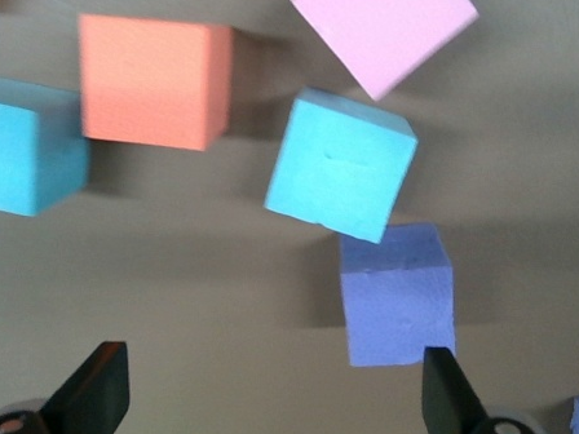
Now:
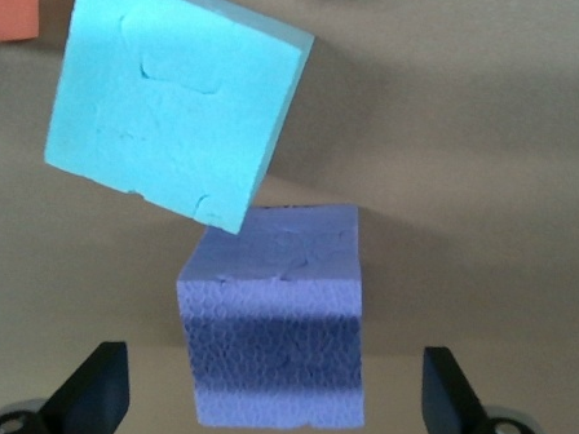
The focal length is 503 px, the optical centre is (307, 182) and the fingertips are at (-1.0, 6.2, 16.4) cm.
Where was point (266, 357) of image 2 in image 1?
[395, 318]
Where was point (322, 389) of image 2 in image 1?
[429, 337]
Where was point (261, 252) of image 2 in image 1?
[385, 254]
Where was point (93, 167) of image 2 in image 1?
[294, 209]
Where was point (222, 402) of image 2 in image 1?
[366, 349]
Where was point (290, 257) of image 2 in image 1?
[404, 256]
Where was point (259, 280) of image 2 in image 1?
[391, 270]
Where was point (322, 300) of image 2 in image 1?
[429, 279]
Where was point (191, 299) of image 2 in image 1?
[351, 284]
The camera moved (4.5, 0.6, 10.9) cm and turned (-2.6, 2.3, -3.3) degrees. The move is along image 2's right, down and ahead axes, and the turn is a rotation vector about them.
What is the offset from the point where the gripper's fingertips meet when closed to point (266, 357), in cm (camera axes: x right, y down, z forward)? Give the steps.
In image 1: (395, 318)
Lens distortion: small
Corrected for the turn = (395, 318) rotated by (2.6, -2.3, 3.3) degrees = (366, 297)
Parallax in x = 366 - 266 = 100 px
Pixels from centre = 366 - 307 = 59 px
Depth = (focal length × move right - pixels from centre × move ahead) / parallax = (503 × 4.5 - 59 × 10.9) / 100 = (2263.5 - 643.1) / 100 = 1620.4 / 100 = 16.2 cm
Right of the camera = (x - centre x) × depth / focal length = (266 - 307) × 16.2 / 503 = -1.3 cm
Down from the camera = (y - centre y) × depth / focal length = (357 - 182) × 16.2 / 503 = 5.6 cm
From the fingertips = (right, down, depth) - fingertips = (-1.3, 5.6, 16.2) - (-1.0, 6.2, 16.4) = (-0.3, -0.6, -0.2) cm
Is that point where the fingertips would close? yes
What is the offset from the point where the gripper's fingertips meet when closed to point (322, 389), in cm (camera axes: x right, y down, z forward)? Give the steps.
In image 1: (429, 337)
Lens distortion: small
Corrected for the turn = (429, 337) rotated by (2.6, -2.3, 3.3) degrees = (398, 317)
Parallax in x = 398 - 322 = 76 px
Pixels from centre = 398 - 307 = 91 px
Depth = (focal length × move right - pixels from centre × move ahead) / parallax = (503 × 4.5 - 91 × 10.9) / 76 = (2263.5 - 991.9) / 76 = 1271.6 / 76 = 16.7 cm
Right of the camera = (x - centre x) × depth / focal length = (322 - 307) × 16.7 / 503 = 0.5 cm
Down from the camera = (y - centre y) × depth / focal length = (389 - 182) × 16.7 / 503 = 6.9 cm
From the fingertips = (right, down, depth) - fingertips = (0.5, 6.9, 16.7) - (-1.0, 6.2, 16.4) = (1.5, 0.7, 0.3) cm
Is that point where the fingertips would close? yes
